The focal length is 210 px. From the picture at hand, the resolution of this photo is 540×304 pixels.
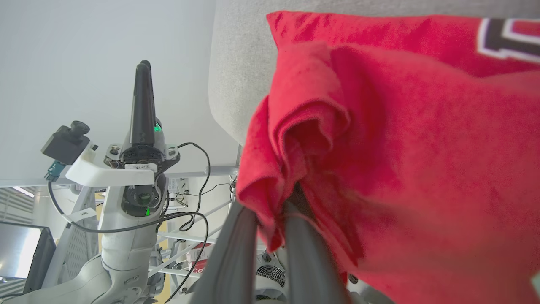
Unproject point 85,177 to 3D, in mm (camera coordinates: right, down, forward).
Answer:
(-194, 28, 211)

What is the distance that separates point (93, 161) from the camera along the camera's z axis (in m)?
0.223

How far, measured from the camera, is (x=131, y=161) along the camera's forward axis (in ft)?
0.734

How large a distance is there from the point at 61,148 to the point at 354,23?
1.012 ft

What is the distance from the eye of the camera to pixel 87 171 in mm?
212

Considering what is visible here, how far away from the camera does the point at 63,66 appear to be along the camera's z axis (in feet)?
1.694

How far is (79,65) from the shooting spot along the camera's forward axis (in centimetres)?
52.6

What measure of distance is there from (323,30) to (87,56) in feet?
2.154

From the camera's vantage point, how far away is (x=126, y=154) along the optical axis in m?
0.220

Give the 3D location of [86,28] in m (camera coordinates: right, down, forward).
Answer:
(-0.462, -0.307, 0.497)

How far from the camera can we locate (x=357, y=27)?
137 millimetres

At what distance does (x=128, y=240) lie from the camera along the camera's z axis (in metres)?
0.288

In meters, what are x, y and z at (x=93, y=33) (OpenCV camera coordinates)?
(-0.450, -0.299, 0.507)

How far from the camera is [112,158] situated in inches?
9.19
